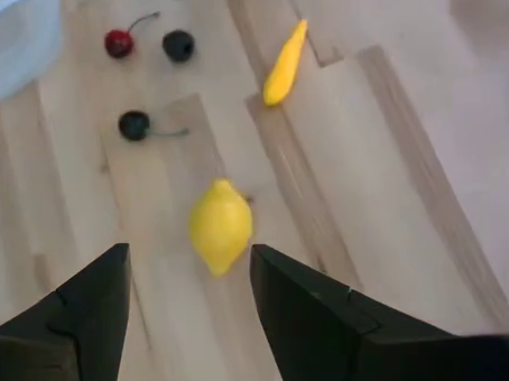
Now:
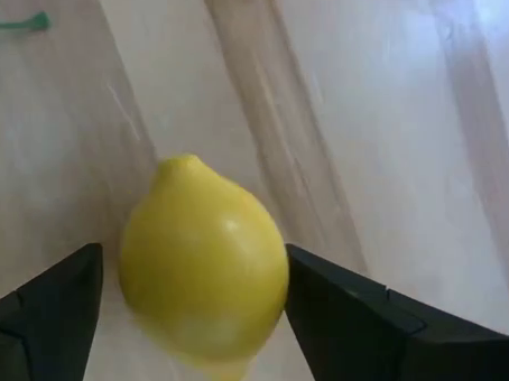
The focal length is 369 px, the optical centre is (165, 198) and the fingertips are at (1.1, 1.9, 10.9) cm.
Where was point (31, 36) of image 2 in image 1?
[182, 137]
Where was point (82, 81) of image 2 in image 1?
[200, 152]
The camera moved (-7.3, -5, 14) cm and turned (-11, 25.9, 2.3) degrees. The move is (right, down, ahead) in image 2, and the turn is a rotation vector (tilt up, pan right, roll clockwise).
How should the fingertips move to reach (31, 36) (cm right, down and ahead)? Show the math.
In image 1: (182, 137)
Lens distortion: small
Corrected for the turn = (182, 137) rotated by (11, -25.9, -2.3) degrees = (-3, 53)
Disparity in x = -3 − 31 = -34 px
Pixels from centre = -3 − 165 = -168 px
Depth = (focal length × move right − pixels from centre × move ahead) ÷ disparity = (369 × (-7.3) − (-168) × 14) ÷ (-34) = (-2693.7 − (-2352)) ÷ (-34) = -341.7 ÷ (-34) = 10.0 cm
Right of the camera = (x − centre x) × depth ÷ focal length = (31 − 165) × 10.0 ÷ 369 = -3.6 cm
Down from the camera = (y − centre y) × depth ÷ focal length = (36 − 198) × 10.0 ÷ 369 = -4.4 cm
Offset = (right, down, depth) − fingertips = (-3.6, -4.4, 10.0) − (1.1, 1.9, 10.9) = (-4.7, -6.3, -0.9) cm
Would the fingertips close on that exact spot? no
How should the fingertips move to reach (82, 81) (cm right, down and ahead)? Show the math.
In image 1: (200, 152)
Lens distortion: small
Corrected for the turn = (200, 152) rotated by (11, -25.9, -2.3) degrees = (20, 73)
Disparity in x = 20 − 82 = -62 px
Pixels from centre = 20 − 165 = -145 px
Depth = (focal length × move right − pixels from centre × move ahead) ÷ disparity = (369 × (-7.3) − (-145) × 14) ÷ (-62) = (-2693.7 − (-2030)) ÷ (-62) = -663.7 ÷ (-62) = 10.7 cm
Right of the camera = (x − centre x) × depth ÷ focal length = (82 − 165) × 10.7 ÷ 369 = -2.4 cm
Down from the camera = (y − centre y) × depth ÷ focal length = (81 − 198) × 10.7 ÷ 369 = -3.4 cm
Offset = (right, down, depth) − fingertips = (-2.4, -3.4, 10.7) − (1.1, 1.9, 10.9) = (-3.5, -5.3, -0.2) cm
Would the fingertips close on that exact spot? no
